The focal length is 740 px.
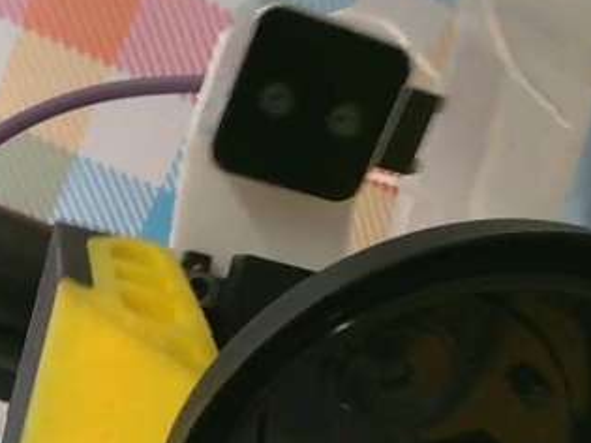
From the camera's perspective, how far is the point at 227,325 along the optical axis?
0.18 metres

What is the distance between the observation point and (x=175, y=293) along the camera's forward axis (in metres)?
0.13

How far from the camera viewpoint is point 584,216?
1.059 feet

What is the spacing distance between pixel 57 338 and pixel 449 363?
0.200ft

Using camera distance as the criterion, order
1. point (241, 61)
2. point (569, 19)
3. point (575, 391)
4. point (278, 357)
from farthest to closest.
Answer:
point (569, 19)
point (241, 61)
point (575, 391)
point (278, 357)

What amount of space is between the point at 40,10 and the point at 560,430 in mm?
613

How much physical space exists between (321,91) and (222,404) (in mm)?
112

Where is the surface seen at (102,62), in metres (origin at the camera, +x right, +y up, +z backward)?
(-0.174, 0.143, -0.657)

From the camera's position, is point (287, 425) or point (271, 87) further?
point (271, 87)

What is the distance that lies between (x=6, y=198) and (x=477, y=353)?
64.2cm

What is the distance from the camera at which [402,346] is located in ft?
0.35

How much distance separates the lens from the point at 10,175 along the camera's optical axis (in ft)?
2.20

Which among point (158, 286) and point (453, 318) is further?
point (158, 286)

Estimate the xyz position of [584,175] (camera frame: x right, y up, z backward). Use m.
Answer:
(0.116, 0.018, -0.324)

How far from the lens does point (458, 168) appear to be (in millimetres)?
459

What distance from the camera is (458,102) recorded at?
464mm

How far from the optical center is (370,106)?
191 millimetres

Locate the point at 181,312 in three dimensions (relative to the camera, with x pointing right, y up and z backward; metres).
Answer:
(-0.020, -0.016, -0.128)

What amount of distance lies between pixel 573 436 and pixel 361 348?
4.1 cm

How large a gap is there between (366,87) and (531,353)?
0.305 ft

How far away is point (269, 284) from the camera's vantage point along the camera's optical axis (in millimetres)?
184

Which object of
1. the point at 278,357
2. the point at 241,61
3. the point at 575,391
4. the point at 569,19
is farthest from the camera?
the point at 569,19

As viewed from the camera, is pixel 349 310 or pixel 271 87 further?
pixel 271 87
